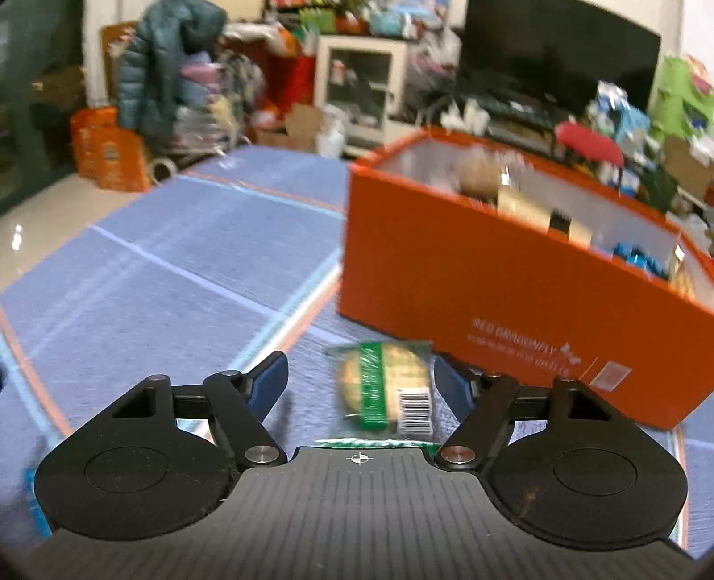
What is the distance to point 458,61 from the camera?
1402 millimetres

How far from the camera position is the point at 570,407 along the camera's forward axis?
0.237 feet

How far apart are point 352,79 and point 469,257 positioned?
1.743 metres

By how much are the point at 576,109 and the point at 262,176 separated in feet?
5.272

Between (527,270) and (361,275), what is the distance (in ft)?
0.324

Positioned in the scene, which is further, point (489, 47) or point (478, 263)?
point (489, 47)

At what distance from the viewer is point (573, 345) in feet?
0.544

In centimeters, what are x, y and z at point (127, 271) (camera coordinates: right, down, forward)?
(-21.2, -0.8, 24.4)

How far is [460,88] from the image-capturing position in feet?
4.527

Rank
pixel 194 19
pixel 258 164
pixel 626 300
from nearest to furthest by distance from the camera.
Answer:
pixel 626 300, pixel 258 164, pixel 194 19

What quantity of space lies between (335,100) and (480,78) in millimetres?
786

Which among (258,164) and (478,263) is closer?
(478,263)

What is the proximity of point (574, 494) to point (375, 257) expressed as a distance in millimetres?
164

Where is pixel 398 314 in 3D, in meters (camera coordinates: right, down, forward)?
(0.021, 0.021, 0.210)

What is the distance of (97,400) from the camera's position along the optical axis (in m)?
0.147

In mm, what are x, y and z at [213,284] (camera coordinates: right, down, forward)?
(-121, 3, 246)

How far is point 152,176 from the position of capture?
48.58 inches

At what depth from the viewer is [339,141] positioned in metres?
1.480

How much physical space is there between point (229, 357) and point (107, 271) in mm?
168

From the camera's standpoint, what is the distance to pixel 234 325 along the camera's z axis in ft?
0.710

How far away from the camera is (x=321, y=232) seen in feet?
1.059

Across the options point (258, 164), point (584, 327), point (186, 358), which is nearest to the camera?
point (584, 327)

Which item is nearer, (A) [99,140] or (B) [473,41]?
(A) [99,140]
